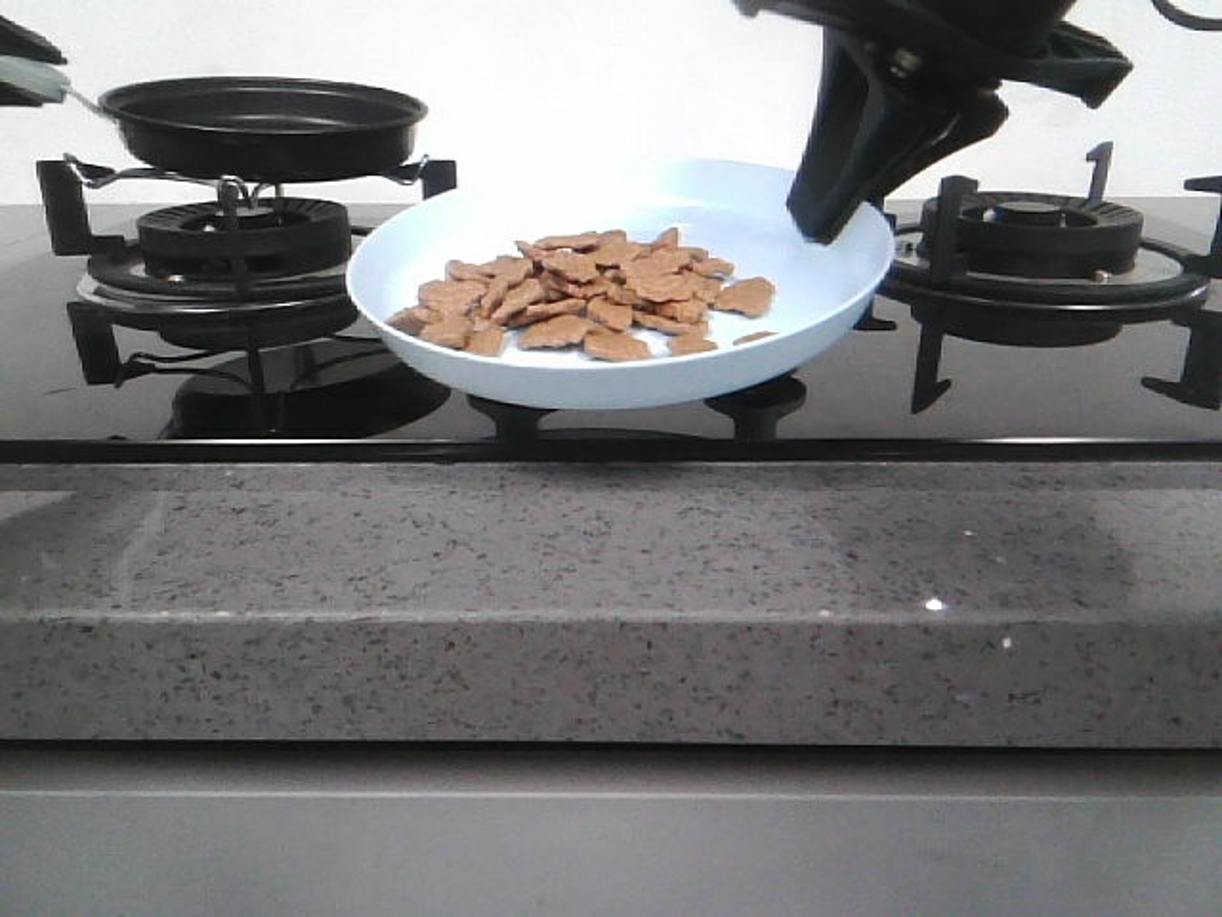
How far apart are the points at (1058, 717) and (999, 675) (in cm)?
2.2
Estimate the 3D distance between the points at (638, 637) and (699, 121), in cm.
61.5
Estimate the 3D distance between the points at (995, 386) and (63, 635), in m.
0.438
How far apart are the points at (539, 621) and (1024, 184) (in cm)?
69.8
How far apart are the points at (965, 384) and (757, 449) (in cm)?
23.9
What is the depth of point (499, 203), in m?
0.392
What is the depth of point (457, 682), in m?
0.241
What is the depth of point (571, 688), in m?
0.241
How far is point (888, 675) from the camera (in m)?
0.237
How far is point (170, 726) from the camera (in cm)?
24.7
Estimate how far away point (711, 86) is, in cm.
75.0
